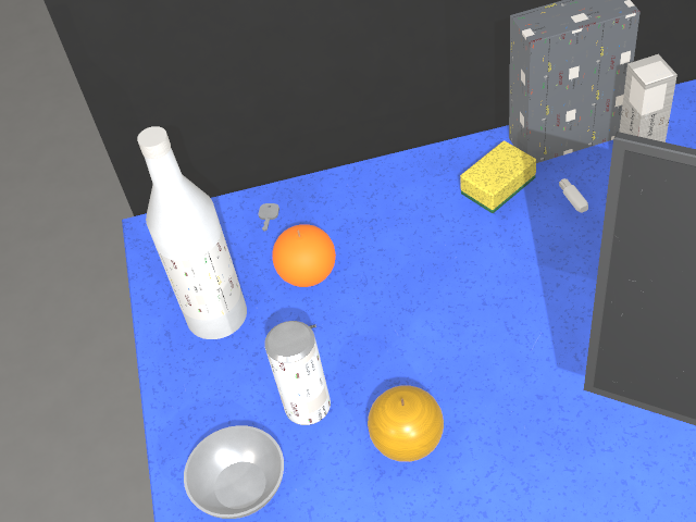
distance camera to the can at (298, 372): 1.0 m
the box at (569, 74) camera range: 1.2 m
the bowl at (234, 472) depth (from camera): 1.1 m
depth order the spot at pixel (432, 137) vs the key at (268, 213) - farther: The spot at pixel (432, 137)
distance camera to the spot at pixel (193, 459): 1.1 m
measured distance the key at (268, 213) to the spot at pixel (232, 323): 0.2 m
